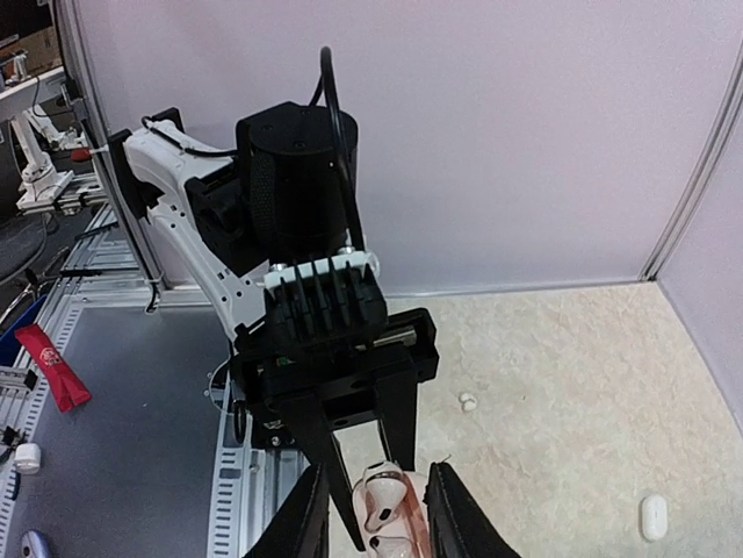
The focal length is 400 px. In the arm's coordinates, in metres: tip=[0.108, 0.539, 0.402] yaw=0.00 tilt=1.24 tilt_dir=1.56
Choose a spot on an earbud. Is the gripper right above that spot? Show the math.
Earbud: pixel (392, 543)
Where the gripper would land: (375, 524)
Gap right in the image ~ 0.006 m
Gap up in the image ~ -0.007 m
Image right, in the arm's axes = (cos(yaw), sin(yaw)) = (cos(0.00), sin(0.00)) = (1.000, 0.000)
Image up, in the arm's axes = (-sin(yaw), cos(yaw)) = (0.000, 1.000)
Move = gap right * image right + gap up * image up = 0.006 * (1.000, 0.000) + (-0.007) * (0.000, 1.000) = (0.006, -0.007) m
New position = tip + move = (0.108, 0.539) + (0.006, -0.007) = (0.114, 0.532) m
Length of the move = sqrt(0.006**2 + (-0.007)**2) = 0.009 m
Lined up (within 0.02 m)? 0.009 < 0.02, so yes
